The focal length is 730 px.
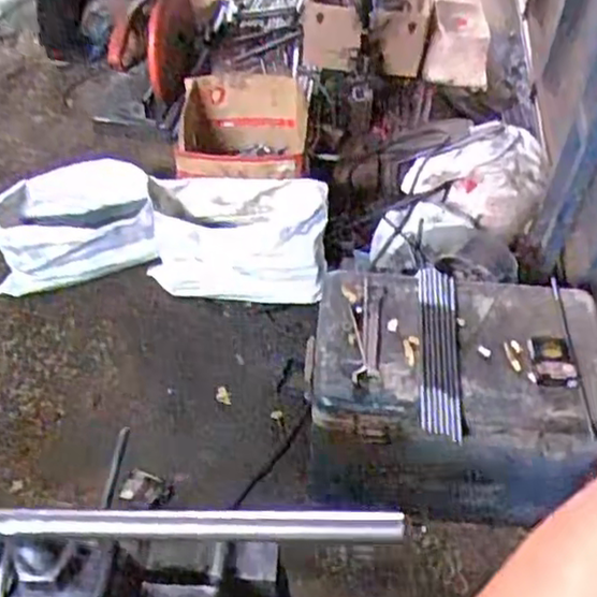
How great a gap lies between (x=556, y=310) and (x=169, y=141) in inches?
54.57

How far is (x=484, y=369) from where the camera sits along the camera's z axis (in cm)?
122.6

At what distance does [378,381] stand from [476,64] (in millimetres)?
1590

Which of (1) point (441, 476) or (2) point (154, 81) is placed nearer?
(1) point (441, 476)

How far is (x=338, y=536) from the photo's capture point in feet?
1.509

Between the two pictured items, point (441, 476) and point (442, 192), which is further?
point (442, 192)

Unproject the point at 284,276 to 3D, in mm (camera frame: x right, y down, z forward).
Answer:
(-34, -51, 1702)

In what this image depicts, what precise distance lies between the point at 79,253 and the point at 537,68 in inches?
68.26

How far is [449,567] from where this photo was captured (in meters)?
1.372

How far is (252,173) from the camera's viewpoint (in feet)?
5.598

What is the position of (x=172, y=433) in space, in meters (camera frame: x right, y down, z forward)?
(-0.275, 0.294, 1.582)

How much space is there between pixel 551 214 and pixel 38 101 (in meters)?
1.813

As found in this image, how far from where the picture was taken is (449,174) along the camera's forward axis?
1.829 metres

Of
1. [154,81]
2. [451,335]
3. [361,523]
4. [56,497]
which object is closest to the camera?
[361,523]

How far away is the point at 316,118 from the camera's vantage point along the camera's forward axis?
6.633 ft

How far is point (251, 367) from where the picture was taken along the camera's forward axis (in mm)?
1647

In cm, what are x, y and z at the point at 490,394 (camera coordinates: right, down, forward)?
(31.1, 15.6, 119.0)

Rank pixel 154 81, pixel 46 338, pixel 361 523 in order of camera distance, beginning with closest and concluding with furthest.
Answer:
pixel 361 523 → pixel 46 338 → pixel 154 81

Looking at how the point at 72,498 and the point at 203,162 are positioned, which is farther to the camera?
the point at 203,162

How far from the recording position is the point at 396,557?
137.7 cm

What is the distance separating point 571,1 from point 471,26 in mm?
484

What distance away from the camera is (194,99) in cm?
207.4

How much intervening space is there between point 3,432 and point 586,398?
1174 millimetres
